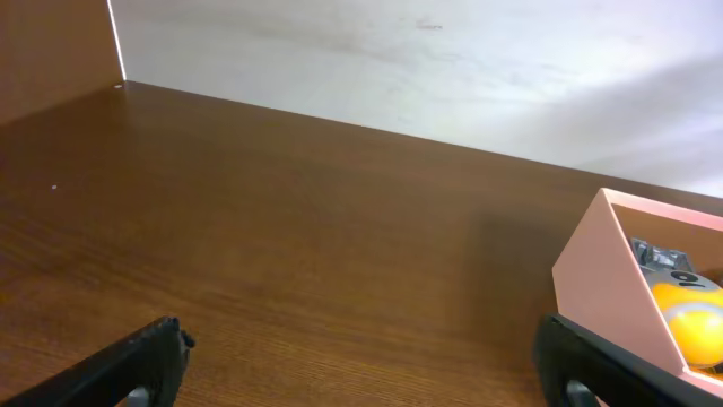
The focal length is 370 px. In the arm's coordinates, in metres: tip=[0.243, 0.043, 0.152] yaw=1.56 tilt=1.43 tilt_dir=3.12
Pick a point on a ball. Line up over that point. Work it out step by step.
Ball: pixel (690, 319)
Where the gripper would land: below the picture
Error right in the picture ~ 0.212 m
Error up in the picture ~ 0.085 m
Picture right, in the arm's axes = (cos(yaw), sin(yaw)) = (cos(1.56), sin(1.56)) = (0.011, 1.000)
Picture up, in the arm's axes = (-sin(yaw), cos(yaw)) = (-1.000, 0.011)
Move = error right * picture right + error up * picture up = 0.212 * (0.011, 1.000) + 0.085 * (-1.000, 0.011) = (-0.083, 0.213) m
Goal = tip + move = (0.243, 0.043) + (-0.083, 0.213) = (0.160, 0.256) m
Length of the move = sqrt((-0.083)**2 + 0.213**2) = 0.229 m
Lined up before moving (within 0.02 m)? 0.229 >= 0.02, so no
